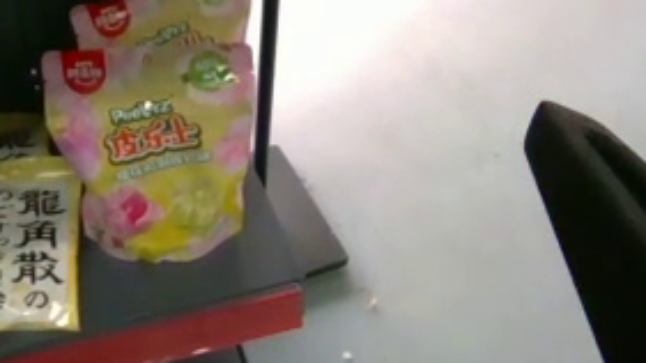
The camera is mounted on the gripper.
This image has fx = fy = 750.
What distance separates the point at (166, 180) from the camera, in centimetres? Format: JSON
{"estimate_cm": 63.8}
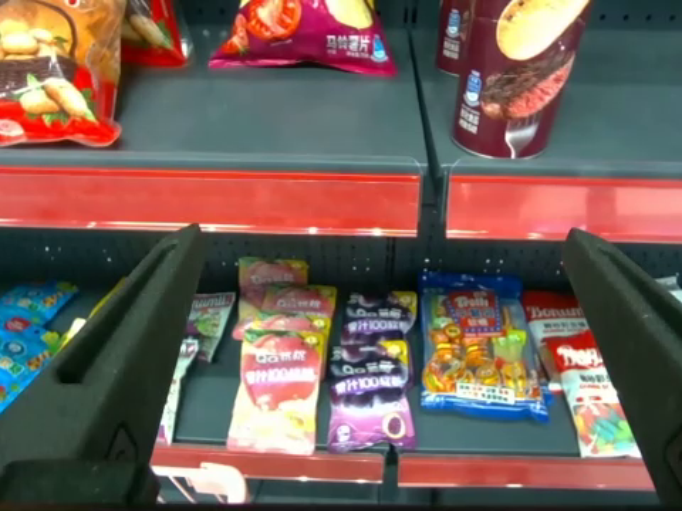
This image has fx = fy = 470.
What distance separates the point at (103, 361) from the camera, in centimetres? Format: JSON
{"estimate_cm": 8.2}
